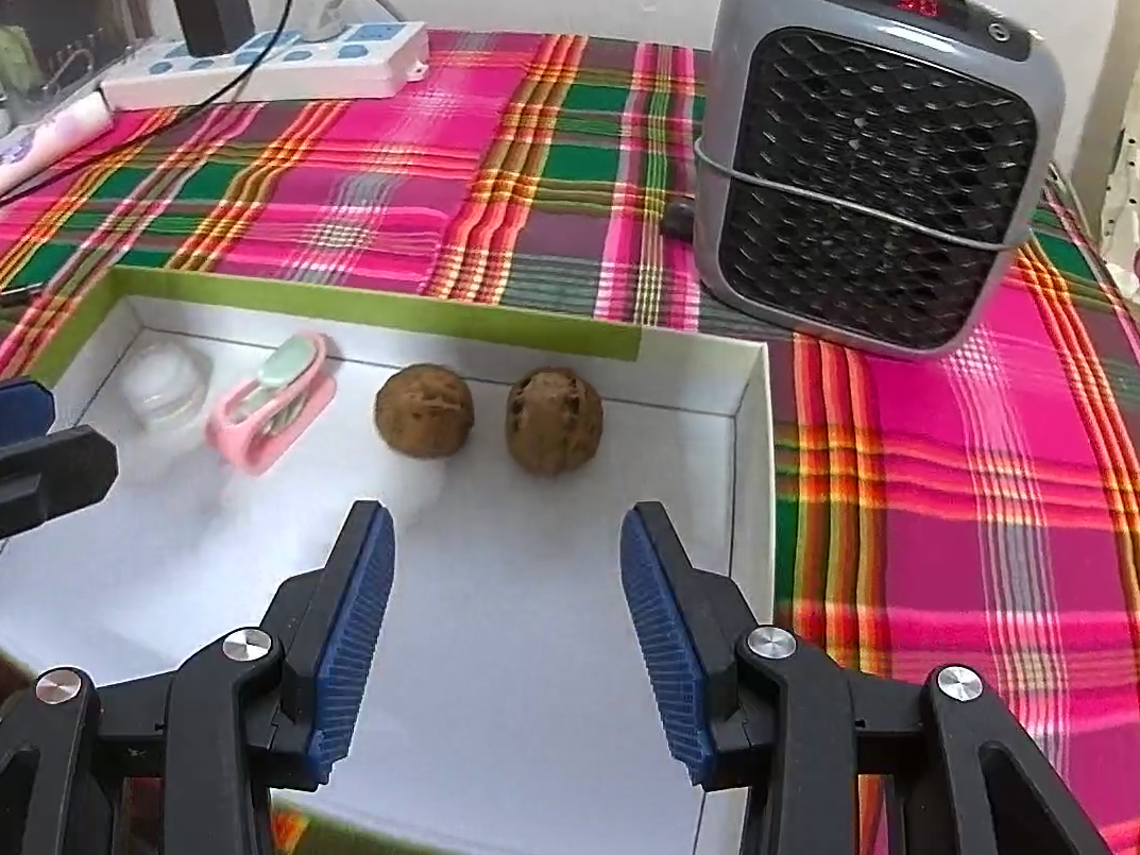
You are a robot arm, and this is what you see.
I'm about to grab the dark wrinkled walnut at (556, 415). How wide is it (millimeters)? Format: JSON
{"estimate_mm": 27}

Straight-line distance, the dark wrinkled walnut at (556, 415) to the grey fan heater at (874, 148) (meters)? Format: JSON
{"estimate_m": 0.123}

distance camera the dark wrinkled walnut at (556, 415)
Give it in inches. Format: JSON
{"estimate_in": 7.0}

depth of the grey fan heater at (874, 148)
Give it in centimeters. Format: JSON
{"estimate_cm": 16.3}

